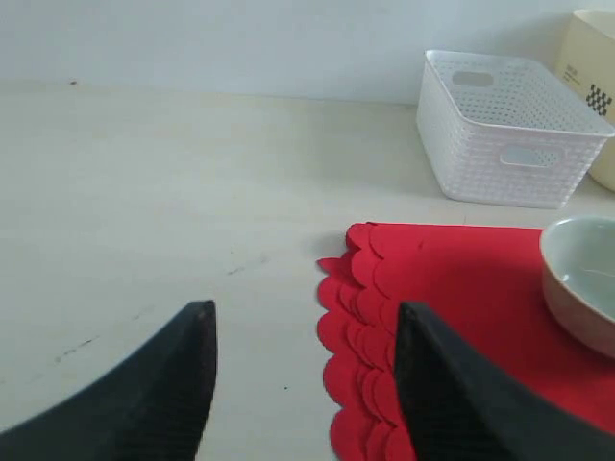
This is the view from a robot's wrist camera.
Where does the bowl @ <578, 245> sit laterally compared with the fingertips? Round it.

That's 8 inches to the right.

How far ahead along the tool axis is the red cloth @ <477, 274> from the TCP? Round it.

10 inches in the pointing direction.

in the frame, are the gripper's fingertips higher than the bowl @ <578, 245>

No.

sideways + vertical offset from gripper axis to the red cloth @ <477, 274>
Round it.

Move 5 inches to the right and 4 inches down.

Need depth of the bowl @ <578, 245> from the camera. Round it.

15 inches, roughly.

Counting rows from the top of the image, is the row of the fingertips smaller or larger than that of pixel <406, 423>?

The row number is smaller for the fingertips.

